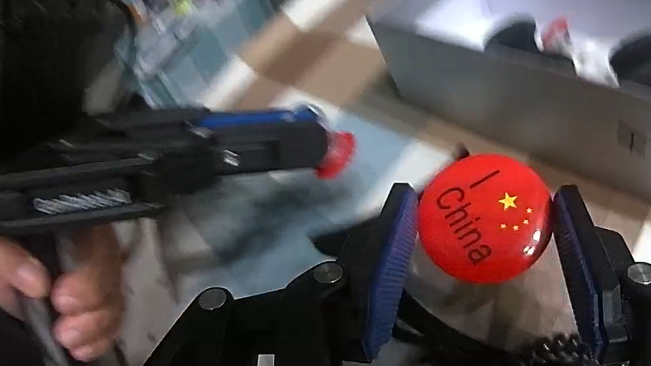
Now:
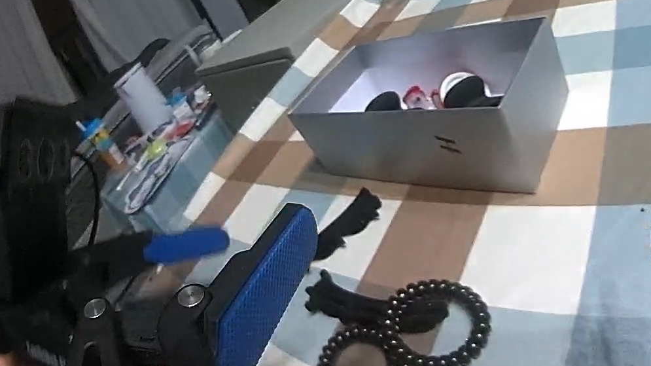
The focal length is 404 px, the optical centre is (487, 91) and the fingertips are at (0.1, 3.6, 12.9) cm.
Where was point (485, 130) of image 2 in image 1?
out of view
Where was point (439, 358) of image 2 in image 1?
out of view
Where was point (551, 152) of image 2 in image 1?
out of view
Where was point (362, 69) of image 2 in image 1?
out of view
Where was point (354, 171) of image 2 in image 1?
[444, 110]
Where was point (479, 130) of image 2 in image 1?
out of view
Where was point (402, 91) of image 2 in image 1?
[540, 24]
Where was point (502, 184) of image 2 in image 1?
out of view
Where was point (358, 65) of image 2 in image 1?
out of view
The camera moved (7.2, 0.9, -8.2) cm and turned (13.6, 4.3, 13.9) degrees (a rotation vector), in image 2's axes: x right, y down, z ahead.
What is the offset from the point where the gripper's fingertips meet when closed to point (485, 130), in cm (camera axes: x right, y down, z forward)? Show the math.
Same point in image 1: out of view, so can't triangulate
Estimated depth ≈ 20.5 cm
Right of the camera = (x − centre x) × depth ÷ focal length = (485 − 487) × 20.5 ÷ 404 = -0.1 cm
Down from the camera = (y − centre y) × depth ÷ focal length = (130 − 91) × 20.5 ÷ 404 = 2.0 cm
Offset = (right, down, depth) − fingertips = (-0.1, 2.0, 20.5) − (0.1, 3.6, 12.9) = (-0.2, -1.6, 7.6) cm
If I closed now, would that point be between the fingertips? no
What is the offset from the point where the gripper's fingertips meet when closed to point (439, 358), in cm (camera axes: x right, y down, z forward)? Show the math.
Same point in image 1: out of view, so can't triangulate
Estimated depth ≈ 14.9 cm
Right of the camera ≈ -2.1 cm
Down from the camera ≈ 11.7 cm
Offset = (right, down, depth) − fingertips = (-2.1, 11.7, 14.9) − (0.1, 3.6, 12.9) = (-2.2, 8.1, 2.0) cm
If I closed now, would that point be between the fingertips? no
